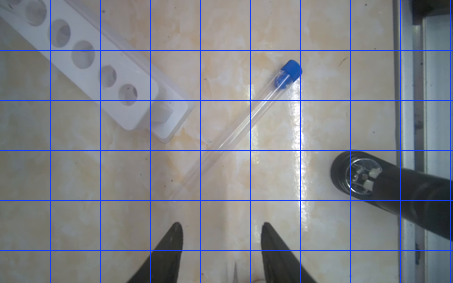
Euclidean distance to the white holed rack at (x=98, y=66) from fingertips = 12.6 centimetres
